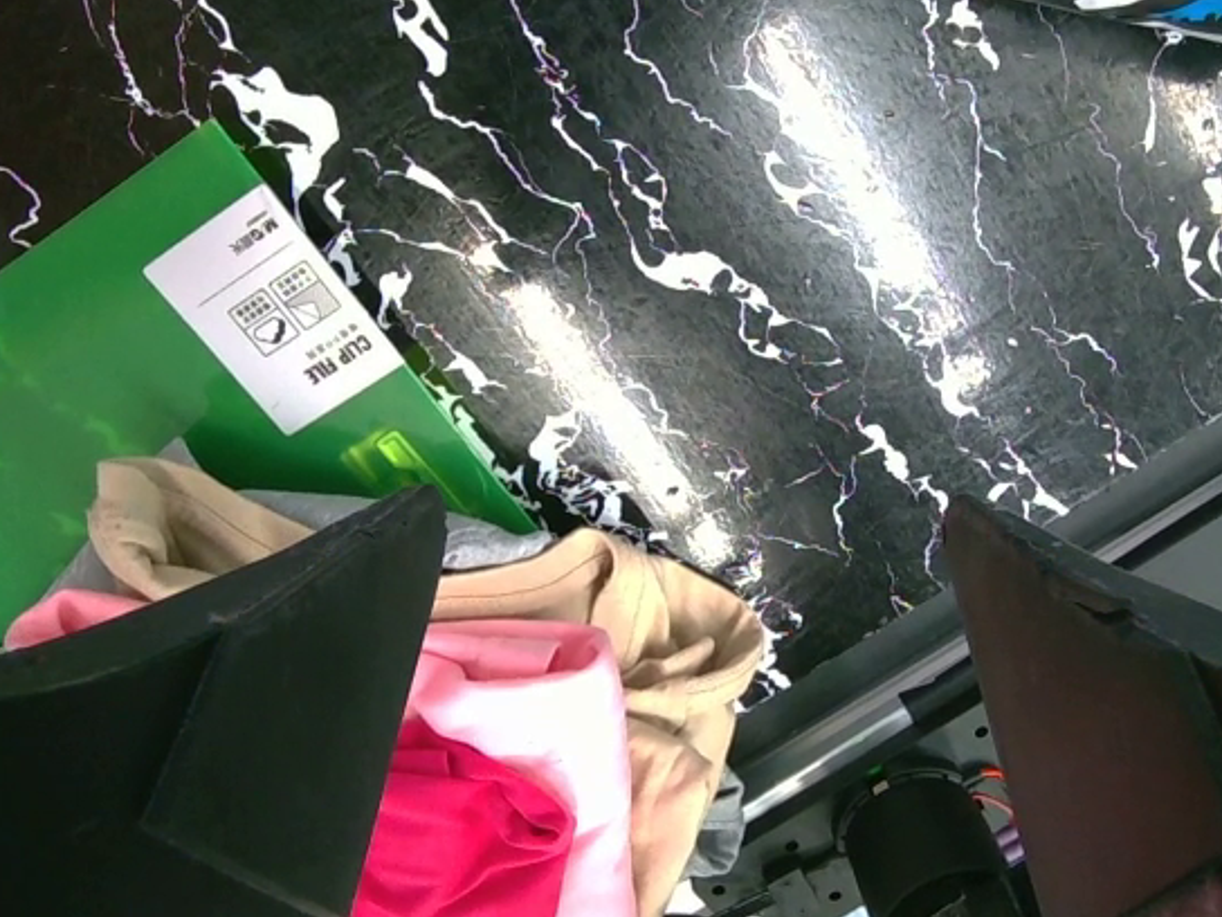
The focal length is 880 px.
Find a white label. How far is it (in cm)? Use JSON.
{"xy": [245, 282], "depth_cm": 28.4}
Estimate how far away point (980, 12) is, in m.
0.297
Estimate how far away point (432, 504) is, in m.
0.145
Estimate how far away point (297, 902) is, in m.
0.098
